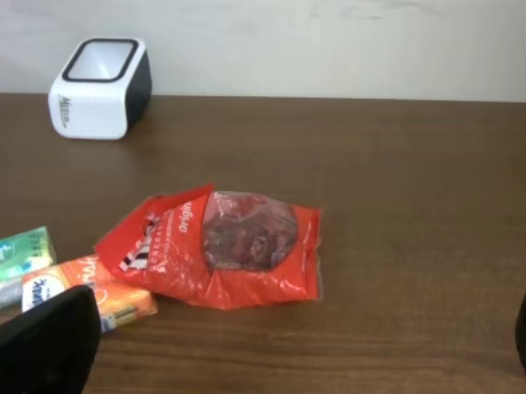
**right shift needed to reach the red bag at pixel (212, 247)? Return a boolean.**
false

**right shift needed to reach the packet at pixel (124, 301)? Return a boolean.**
false

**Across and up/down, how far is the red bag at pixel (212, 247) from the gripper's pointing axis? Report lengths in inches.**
left 2.6 inches, down 4.7 inches

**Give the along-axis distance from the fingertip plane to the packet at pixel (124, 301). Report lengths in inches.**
around 5.5 inches

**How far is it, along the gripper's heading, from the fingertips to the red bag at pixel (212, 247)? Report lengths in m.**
around 0.180 meters

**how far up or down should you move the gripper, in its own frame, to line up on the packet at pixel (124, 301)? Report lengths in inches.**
down 5.2 inches

